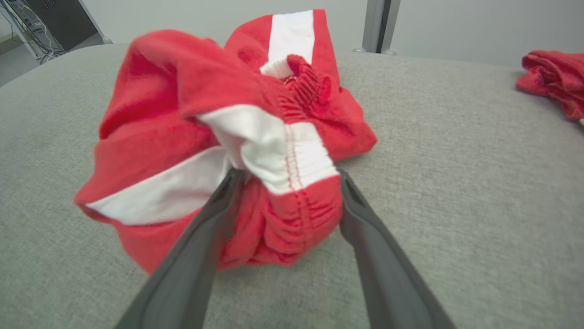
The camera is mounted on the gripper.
| Distance (point column 319, row 157, point column 258, row 49) (millimeters) | 121 |
| point column 319, row 157 or point column 505, row 90 in front | point column 319, row 157 |
| direct distance point column 489, row 42–point column 504, row 291 (millimeters) | 532 |
| foreground pick, point column 258, row 49 vs point column 504, row 291 | point column 504, row 291 |
| point column 443, row 124 observed depth (millimeters) | 166 |
| distant one of point column 489, row 42, point column 369, row 228 | point column 489, row 42 |
